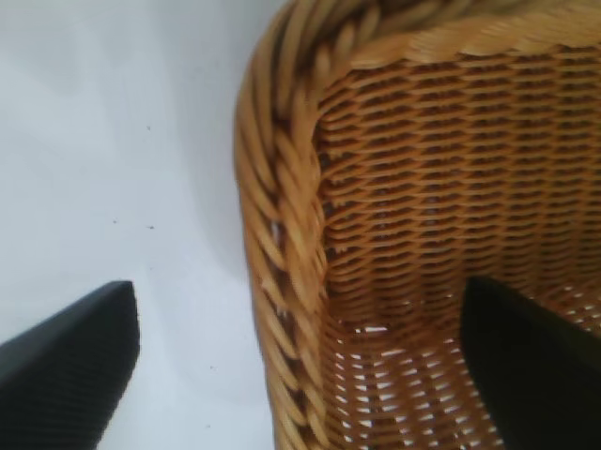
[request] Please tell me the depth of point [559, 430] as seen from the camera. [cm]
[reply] 8.4 cm
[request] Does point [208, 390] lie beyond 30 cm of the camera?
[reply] no
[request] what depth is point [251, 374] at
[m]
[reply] 0.237 m
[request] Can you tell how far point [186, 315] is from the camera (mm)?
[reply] 213 mm
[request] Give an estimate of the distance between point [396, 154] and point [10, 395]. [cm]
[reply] 14.8 cm
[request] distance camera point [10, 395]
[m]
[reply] 0.072 m
